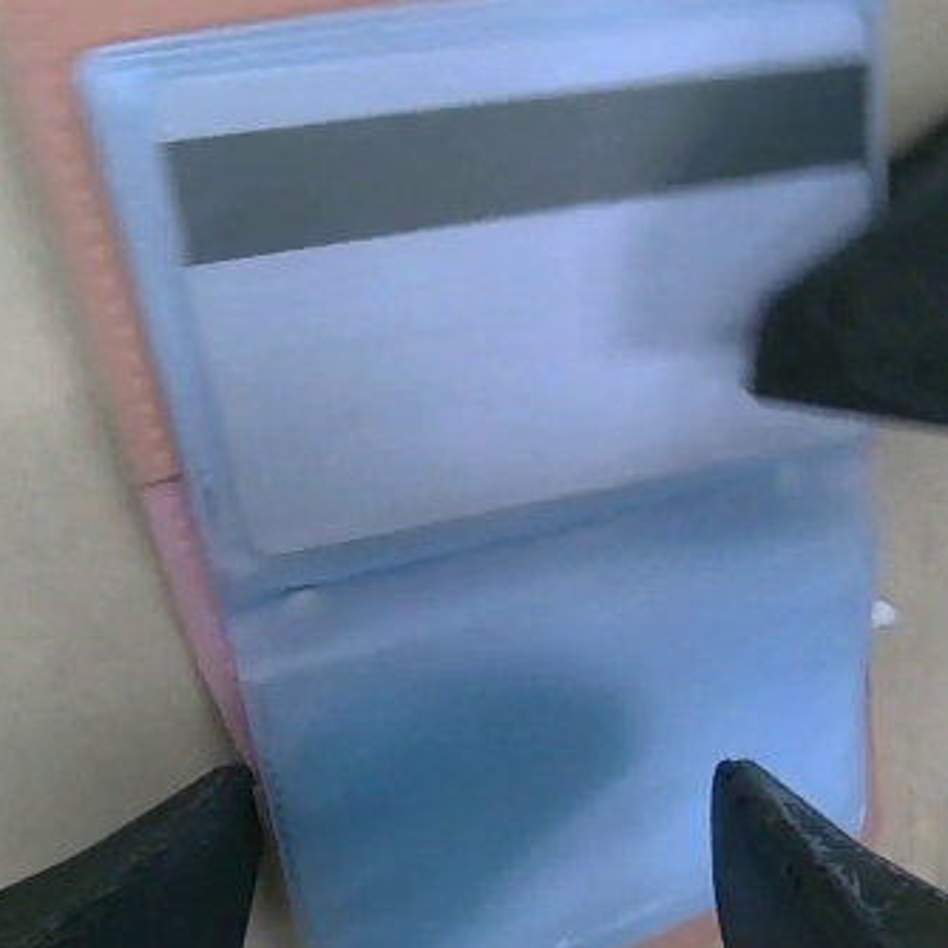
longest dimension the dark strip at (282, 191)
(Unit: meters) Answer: 0.084
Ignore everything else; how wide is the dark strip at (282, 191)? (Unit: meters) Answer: 0.012
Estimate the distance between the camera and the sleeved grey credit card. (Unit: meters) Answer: 0.127
